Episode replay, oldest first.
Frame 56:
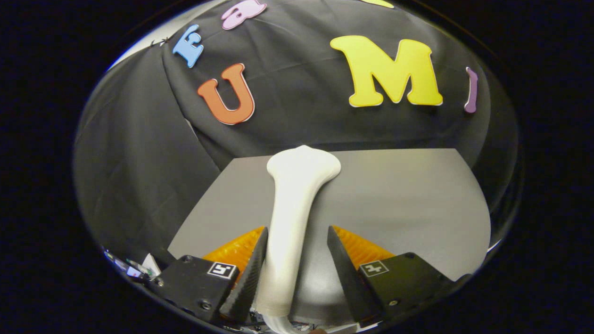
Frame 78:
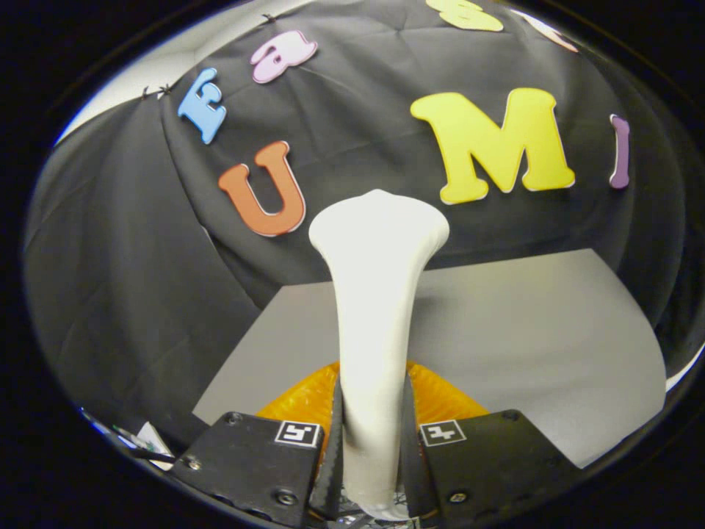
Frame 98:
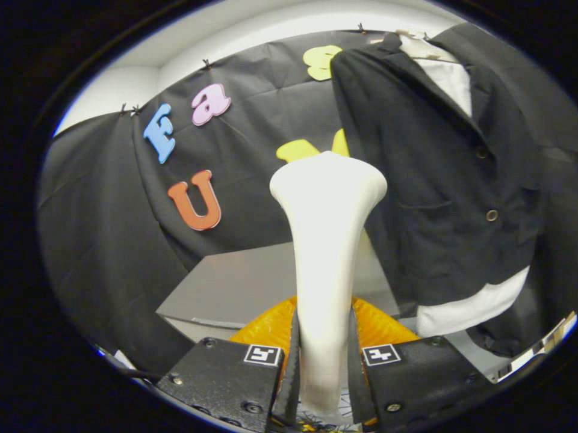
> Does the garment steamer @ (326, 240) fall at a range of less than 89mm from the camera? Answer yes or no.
no
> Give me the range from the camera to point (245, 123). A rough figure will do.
679mm
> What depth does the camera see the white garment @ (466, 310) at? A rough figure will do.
237mm
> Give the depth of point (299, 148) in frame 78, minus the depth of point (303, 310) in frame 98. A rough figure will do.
405mm
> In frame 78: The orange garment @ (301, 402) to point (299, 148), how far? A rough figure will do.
596mm
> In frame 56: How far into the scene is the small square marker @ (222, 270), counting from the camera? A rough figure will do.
56mm
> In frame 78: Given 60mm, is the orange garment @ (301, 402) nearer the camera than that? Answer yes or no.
no
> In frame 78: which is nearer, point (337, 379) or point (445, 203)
point (337, 379)
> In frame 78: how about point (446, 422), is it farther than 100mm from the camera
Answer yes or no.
no
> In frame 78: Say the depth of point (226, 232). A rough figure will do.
747mm
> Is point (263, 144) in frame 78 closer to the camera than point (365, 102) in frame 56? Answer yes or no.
no
